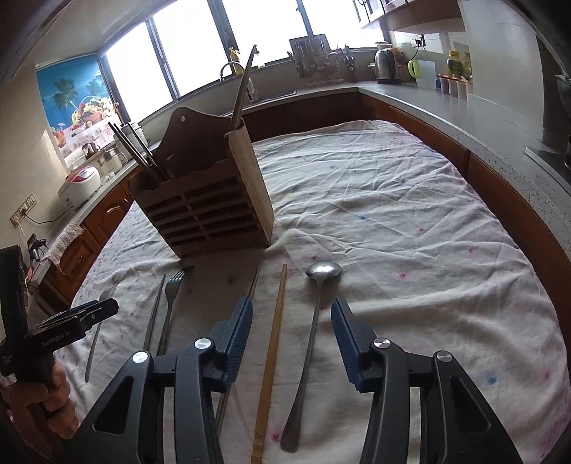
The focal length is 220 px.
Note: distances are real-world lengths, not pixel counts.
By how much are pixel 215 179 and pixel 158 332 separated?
184 millimetres

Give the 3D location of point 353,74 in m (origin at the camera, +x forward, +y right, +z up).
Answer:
(1.134, 0.441, 1.183)

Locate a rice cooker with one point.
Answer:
(80,185)

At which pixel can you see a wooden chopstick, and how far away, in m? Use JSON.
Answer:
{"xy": [273, 349], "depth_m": 0.169}

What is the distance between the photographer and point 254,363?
0.164 metres

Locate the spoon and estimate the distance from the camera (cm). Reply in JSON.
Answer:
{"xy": [314, 321], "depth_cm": 17.9}

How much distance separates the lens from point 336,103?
39.01 inches

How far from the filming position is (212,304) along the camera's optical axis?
22.0cm

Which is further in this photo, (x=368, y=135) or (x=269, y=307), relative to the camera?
(x=368, y=135)

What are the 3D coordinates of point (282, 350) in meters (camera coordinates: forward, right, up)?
(0.167, -0.007, -0.087)

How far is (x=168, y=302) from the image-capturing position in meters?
0.226

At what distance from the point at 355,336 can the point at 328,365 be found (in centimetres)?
8.4

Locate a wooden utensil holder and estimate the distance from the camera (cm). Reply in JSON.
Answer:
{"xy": [214, 210], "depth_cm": 23.0}

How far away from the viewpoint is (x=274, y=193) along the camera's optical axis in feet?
1.125

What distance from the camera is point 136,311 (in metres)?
0.236

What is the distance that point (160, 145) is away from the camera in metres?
0.229

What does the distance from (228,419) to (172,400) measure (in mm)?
64

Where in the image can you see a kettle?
(387,66)

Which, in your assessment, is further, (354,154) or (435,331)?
(354,154)

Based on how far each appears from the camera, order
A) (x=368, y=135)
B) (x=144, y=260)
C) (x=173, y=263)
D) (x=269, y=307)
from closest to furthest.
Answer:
1. (x=269, y=307)
2. (x=173, y=263)
3. (x=144, y=260)
4. (x=368, y=135)

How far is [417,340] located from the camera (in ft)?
0.456

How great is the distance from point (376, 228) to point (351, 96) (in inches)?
42.49
